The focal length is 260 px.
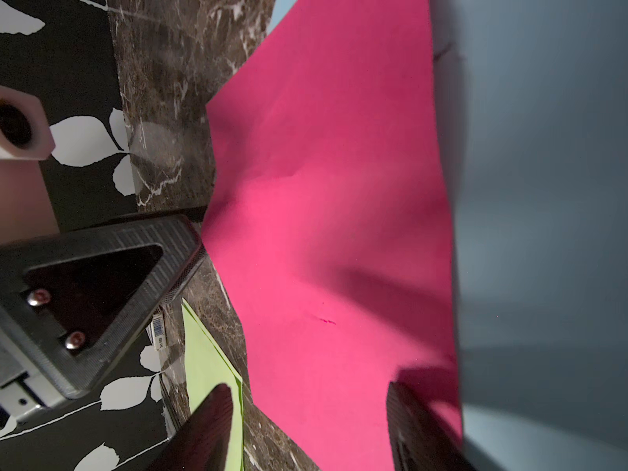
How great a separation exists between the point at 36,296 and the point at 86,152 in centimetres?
46.3

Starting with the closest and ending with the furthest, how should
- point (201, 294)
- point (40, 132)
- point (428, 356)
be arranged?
1. point (428, 356)
2. point (40, 132)
3. point (201, 294)

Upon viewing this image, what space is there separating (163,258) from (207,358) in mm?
195

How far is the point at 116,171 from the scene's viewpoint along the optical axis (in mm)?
464

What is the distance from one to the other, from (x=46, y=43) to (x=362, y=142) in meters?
0.56

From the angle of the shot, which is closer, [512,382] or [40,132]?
[512,382]

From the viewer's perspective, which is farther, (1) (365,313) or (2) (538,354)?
(1) (365,313)

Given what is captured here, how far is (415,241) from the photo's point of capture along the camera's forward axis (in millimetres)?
81

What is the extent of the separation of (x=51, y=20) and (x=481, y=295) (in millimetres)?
614

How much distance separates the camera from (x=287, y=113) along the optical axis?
0.12 meters

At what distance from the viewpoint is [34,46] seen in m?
0.38

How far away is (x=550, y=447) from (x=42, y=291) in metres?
0.17

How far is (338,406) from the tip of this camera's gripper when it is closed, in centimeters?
3.7

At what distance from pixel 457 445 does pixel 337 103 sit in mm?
110

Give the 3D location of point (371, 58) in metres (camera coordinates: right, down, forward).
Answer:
(0.017, -0.050, 0.082)

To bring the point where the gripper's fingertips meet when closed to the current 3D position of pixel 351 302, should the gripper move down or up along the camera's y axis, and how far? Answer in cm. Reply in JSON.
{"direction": "up", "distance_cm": 2.8}

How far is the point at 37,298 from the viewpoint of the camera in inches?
3.72

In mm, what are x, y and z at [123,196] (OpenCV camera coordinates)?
(-351, -67, 478)

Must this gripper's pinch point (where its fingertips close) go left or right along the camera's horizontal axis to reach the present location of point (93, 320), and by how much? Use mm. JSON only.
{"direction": "left", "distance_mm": 88}

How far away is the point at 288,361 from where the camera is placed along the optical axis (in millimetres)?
148

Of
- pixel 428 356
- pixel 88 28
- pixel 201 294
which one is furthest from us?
pixel 88 28

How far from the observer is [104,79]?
1.420 ft

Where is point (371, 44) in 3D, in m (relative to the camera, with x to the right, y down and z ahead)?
(0.017, -0.053, 0.081)

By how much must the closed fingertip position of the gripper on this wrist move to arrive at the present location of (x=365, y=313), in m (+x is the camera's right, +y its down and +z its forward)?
(0.021, -0.025, 0.006)

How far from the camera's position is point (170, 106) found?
240 mm

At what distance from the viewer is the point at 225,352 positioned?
224 mm

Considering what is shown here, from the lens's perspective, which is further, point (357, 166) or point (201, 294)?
point (201, 294)
